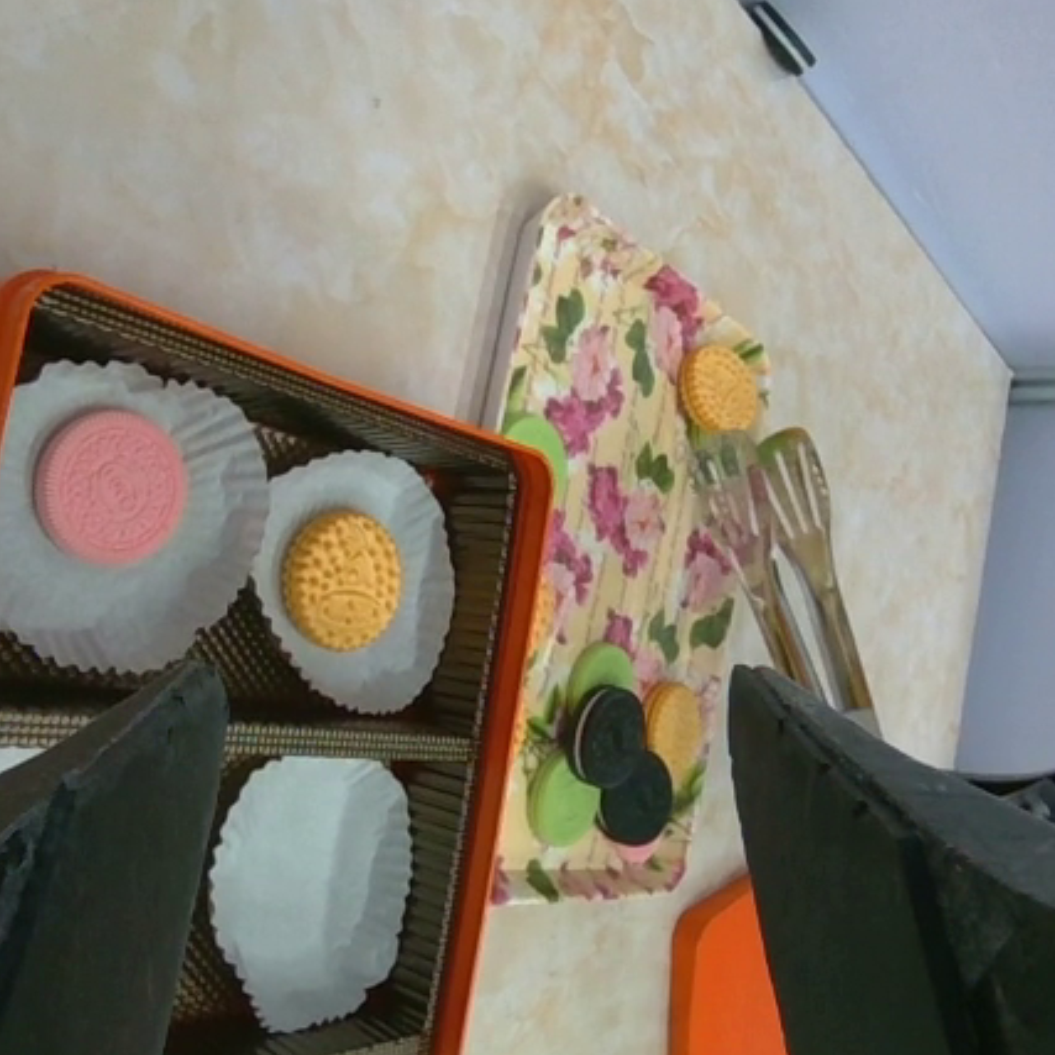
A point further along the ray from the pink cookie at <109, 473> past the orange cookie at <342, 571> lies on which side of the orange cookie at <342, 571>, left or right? right
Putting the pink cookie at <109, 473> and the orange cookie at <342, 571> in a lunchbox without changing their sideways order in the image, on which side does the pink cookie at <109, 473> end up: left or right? left
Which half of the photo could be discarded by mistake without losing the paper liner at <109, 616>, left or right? right
